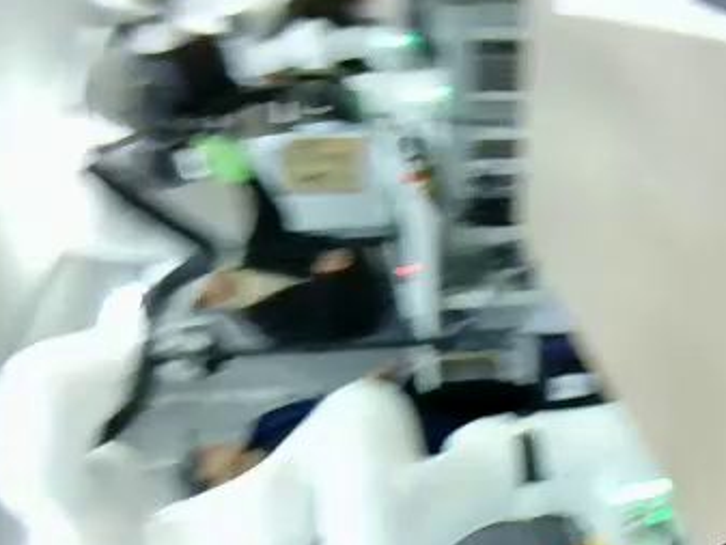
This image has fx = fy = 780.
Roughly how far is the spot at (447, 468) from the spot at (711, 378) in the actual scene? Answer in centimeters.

36 cm.

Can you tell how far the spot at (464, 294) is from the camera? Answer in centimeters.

239 cm.

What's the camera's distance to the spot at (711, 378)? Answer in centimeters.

45 cm.

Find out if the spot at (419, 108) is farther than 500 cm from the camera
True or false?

False.

